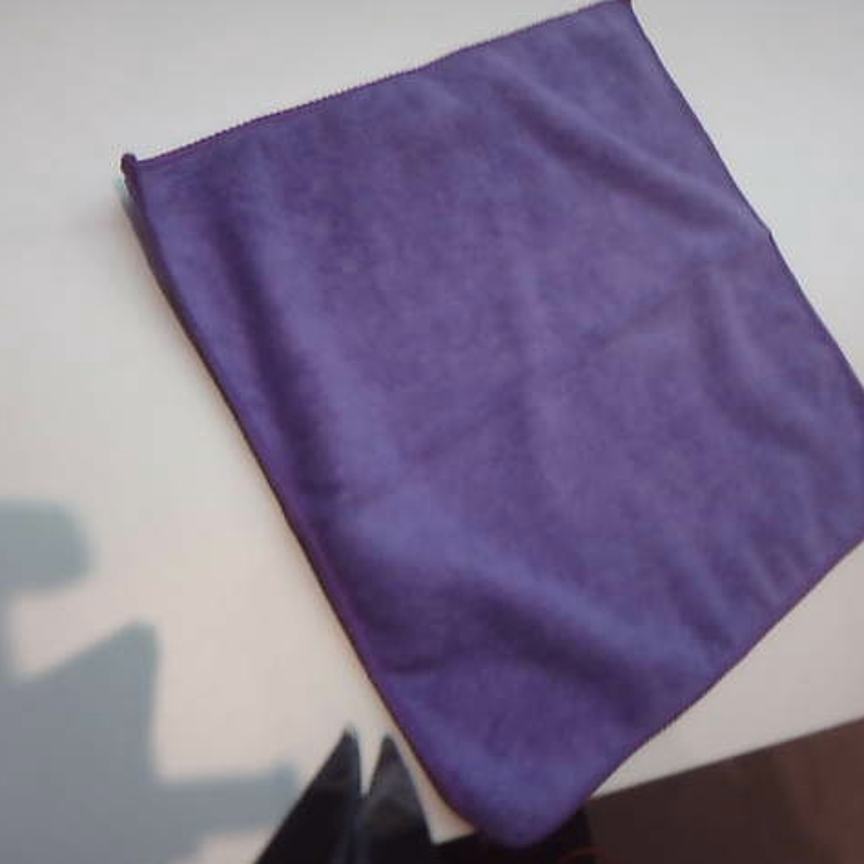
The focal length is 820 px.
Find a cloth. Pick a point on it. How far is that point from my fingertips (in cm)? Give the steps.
Where the fingertips would meet: pixel (364, 769), depth ≈ 9.5 cm
Cloth: pixel (565, 436), depth ≈ 36.4 cm
Forward = object depth − fingertip depth = 36.4 − 9.5 = 26.9 cm
Right of the fingertips ≈ 6.2 cm
Down from the fingertips ≈ -3.8 cm
Total distance = √(forward² + right² + down²) = √(26.9² + 6.2² + (-3.8)²) = 27.9 cm
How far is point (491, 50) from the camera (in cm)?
40.4
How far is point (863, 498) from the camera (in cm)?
41.9
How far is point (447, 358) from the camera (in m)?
0.340
